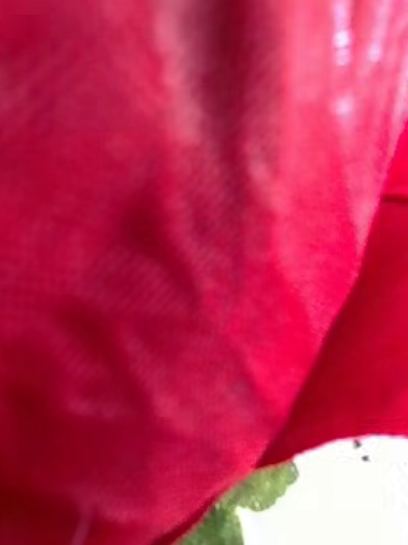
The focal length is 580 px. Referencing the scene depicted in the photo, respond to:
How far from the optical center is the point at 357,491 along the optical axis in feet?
2.564

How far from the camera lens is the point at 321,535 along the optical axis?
72.5cm

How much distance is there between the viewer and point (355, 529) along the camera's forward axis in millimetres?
788

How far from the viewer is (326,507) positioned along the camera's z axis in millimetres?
768

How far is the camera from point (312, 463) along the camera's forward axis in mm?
805

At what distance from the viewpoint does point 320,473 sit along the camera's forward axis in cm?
80.6

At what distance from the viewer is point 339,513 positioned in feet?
2.569
